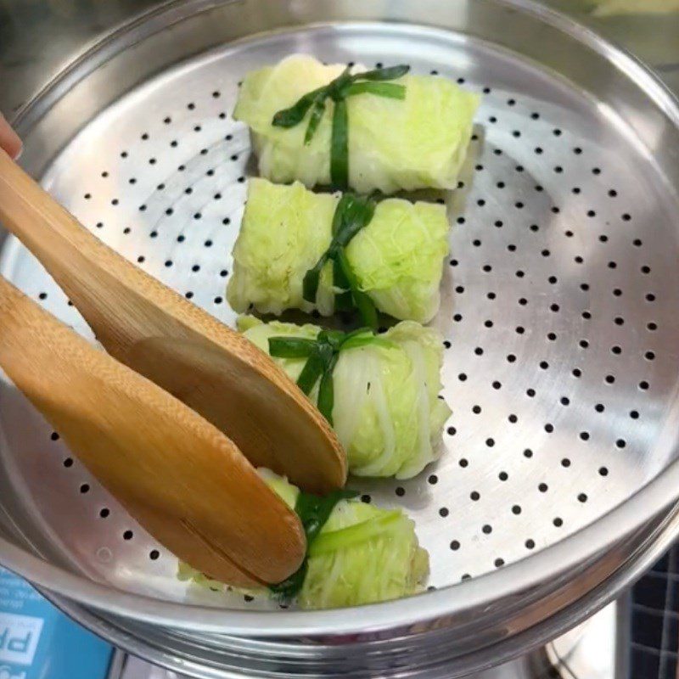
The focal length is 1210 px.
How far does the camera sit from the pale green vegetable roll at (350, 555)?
about 39.0 cm

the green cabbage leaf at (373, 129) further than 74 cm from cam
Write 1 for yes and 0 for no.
0

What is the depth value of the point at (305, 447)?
about 39.0 cm

